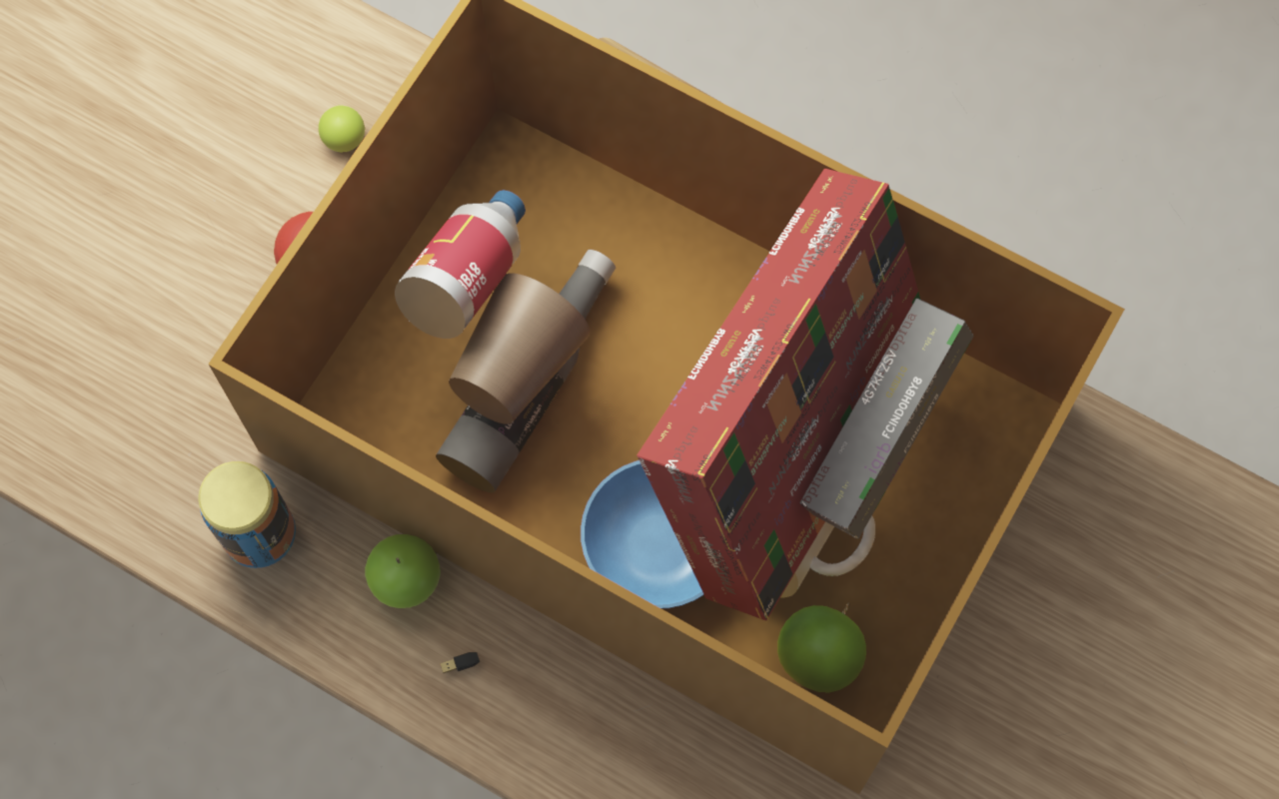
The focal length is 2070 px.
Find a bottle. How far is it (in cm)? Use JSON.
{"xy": [462, 266], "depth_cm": 167.7}
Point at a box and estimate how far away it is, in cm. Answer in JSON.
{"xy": [887, 417], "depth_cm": 162.1}
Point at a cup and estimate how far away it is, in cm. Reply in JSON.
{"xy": [517, 348], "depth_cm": 170.3}
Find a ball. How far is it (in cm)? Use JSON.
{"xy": [341, 128], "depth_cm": 188.9}
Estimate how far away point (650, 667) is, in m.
1.729
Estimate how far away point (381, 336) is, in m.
1.861
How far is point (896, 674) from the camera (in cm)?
175.5
